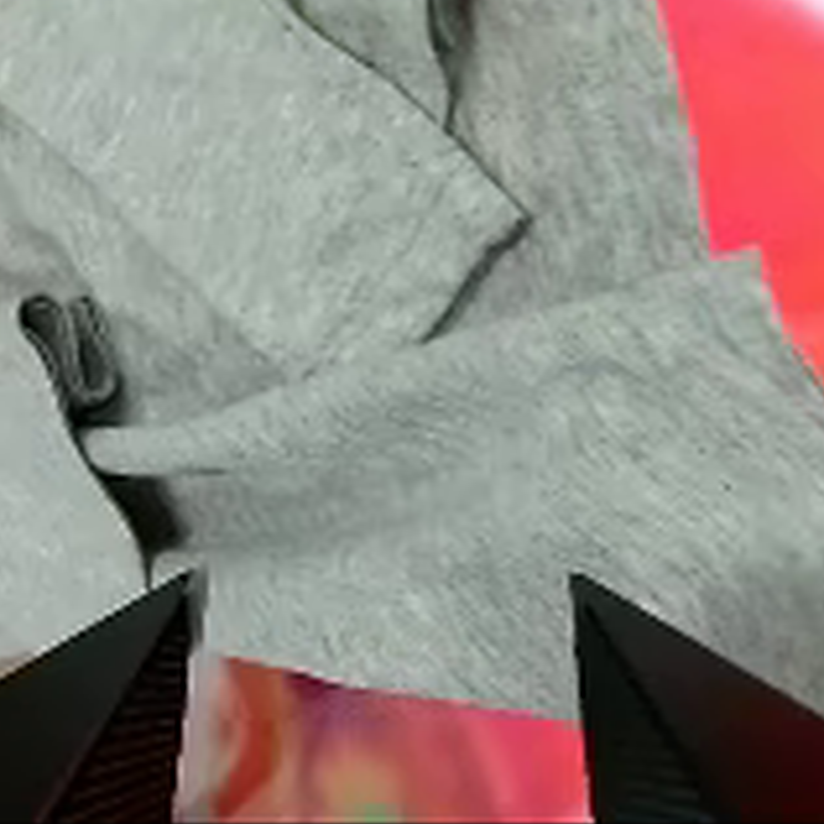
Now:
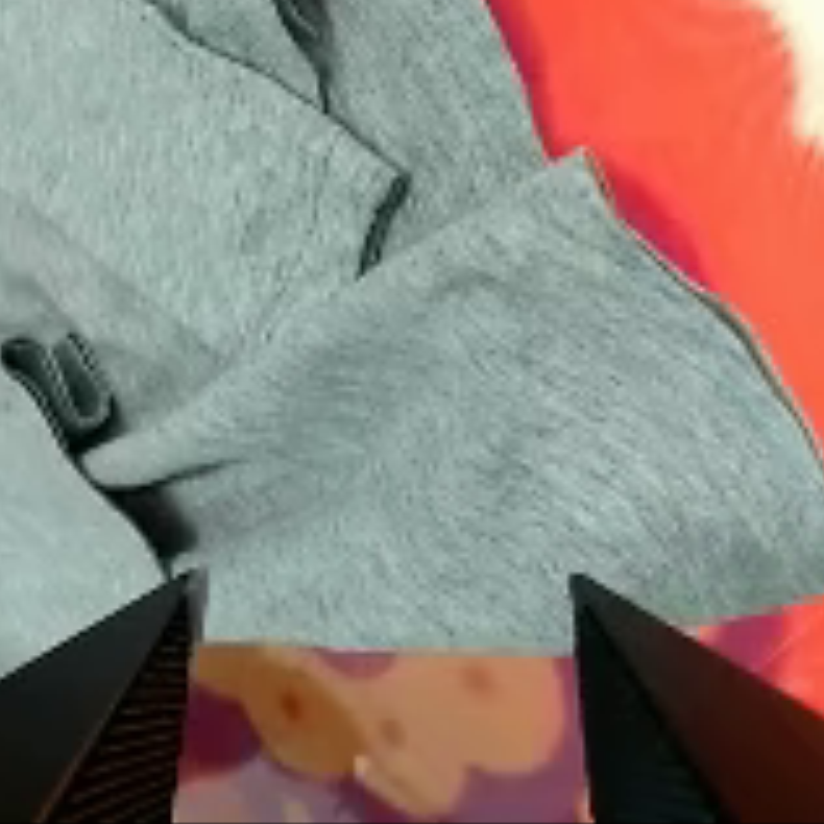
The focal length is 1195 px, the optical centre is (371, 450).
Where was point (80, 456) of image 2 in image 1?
[83, 434]
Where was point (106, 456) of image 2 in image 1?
[113, 440]
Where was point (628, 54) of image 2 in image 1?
out of view
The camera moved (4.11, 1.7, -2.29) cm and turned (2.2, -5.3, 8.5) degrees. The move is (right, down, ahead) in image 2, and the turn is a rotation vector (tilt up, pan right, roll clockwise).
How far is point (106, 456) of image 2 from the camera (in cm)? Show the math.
In image 1: (113, 440)
Lens distortion: small
With the camera's turn undone = (113, 440) rotated by (-2.2, 5.3, -8.5) degrees = (231, 515)
Disparity in x = 231 - 106 = 125 px
Pixels from centre = 231 - 371 = -140 px
Depth = (focal length * move right - pixels from centre * move ahead) / disparity = (1195 * 4.11 - (-140) * (-2.29)) / 125 = (4911.45 - 320.6) / 125 = 4590.85 / 125 = 36.7 cm
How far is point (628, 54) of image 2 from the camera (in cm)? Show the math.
In image 1: out of view, so can't triangulate
Estimated depth ~ 22.4 cm
